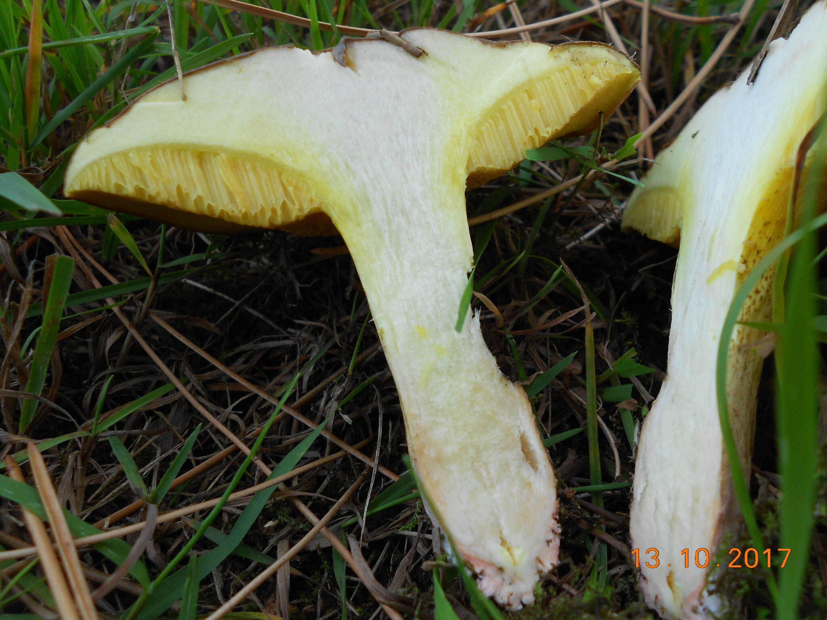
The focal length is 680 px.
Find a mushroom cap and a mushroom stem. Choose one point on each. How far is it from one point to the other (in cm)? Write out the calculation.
Mushroom cap: pixel (329, 115), depth ≈ 10.7 cm
Mushroom stem: pixel (453, 387), depth ≈ 10.1 cm
Gap in the image plane ≈ 4.7 cm
Depth gap = 10.7 − 10.1 = 0.6 cm
Distance = √(gap in the image plane² + depth gap²) = √(4.7² + 0.6²) = 4.7 cm
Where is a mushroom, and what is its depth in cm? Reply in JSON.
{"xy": [392, 227], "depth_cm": 10.7}
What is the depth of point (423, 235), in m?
0.107
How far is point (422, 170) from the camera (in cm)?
10.9
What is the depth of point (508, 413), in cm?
10.2
